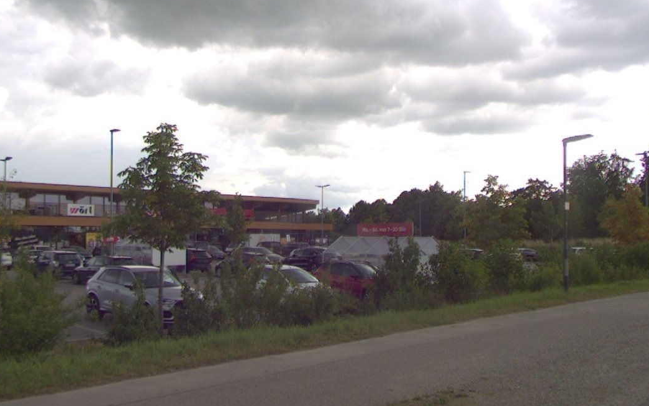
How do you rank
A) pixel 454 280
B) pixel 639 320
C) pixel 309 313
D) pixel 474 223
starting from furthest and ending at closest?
pixel 474 223
pixel 454 280
pixel 309 313
pixel 639 320

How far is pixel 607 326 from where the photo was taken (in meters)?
10.7

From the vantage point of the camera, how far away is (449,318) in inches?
456

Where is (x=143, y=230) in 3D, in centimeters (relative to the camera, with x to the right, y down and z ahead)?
(-393, 57, 1304)

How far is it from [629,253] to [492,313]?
2027 cm

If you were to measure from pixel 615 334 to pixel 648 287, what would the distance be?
9.52 metres

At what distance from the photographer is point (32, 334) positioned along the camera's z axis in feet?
32.1

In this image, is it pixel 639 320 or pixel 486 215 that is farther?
pixel 486 215

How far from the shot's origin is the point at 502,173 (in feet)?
80.0

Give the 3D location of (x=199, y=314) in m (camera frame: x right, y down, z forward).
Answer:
(-2.56, 2.17, 12.27)

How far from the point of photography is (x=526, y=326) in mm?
10859

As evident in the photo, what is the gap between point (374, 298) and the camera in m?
18.4

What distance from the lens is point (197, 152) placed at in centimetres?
1327

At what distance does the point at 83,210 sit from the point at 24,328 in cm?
5970

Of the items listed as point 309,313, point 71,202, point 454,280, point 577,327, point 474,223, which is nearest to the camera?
point 577,327

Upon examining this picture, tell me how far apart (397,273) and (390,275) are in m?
0.28

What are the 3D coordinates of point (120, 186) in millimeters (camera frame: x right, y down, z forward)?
(-4379, -338, 12885)

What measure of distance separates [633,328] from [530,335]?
6.17ft

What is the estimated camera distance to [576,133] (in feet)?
54.8

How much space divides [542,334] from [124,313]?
7354 millimetres

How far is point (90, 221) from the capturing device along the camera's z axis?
6598 cm

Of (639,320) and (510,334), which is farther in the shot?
(639,320)
